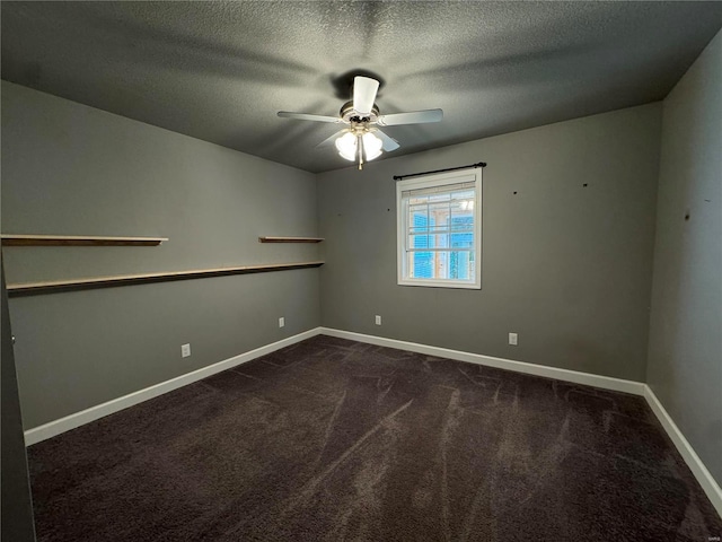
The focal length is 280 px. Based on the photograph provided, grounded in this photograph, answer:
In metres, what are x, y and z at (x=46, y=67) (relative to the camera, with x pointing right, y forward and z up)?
(-1.87, 1.69, 1.21)

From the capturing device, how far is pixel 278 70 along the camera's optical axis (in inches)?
69.8

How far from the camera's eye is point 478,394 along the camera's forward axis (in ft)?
8.18

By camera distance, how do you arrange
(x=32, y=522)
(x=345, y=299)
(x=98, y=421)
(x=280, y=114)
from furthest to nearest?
(x=345, y=299), (x=98, y=421), (x=280, y=114), (x=32, y=522)

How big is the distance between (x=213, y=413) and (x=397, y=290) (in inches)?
90.4

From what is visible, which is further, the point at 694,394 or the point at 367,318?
the point at 367,318

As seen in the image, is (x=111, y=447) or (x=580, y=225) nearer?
(x=111, y=447)

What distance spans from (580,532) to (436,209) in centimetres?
280

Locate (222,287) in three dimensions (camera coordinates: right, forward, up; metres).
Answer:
(-1.50, 3.10, -0.18)

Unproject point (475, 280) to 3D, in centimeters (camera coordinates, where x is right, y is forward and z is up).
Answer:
(124, 309, -10)

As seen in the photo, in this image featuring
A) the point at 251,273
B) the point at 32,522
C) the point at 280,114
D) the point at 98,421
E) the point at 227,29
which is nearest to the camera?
the point at 32,522

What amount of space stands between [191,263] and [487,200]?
3079 mm

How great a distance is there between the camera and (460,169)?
3076 millimetres

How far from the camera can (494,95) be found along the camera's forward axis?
209 cm

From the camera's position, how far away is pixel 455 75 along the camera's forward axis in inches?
72.4

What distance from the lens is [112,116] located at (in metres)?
2.26

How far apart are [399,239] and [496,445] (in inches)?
90.6

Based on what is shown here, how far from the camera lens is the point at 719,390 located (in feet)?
4.67

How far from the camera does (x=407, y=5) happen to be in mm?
1305

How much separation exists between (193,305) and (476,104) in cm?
312

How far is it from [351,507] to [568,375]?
2.35 meters

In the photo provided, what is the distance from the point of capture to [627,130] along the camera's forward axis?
2.32 meters

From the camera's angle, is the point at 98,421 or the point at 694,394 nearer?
the point at 694,394
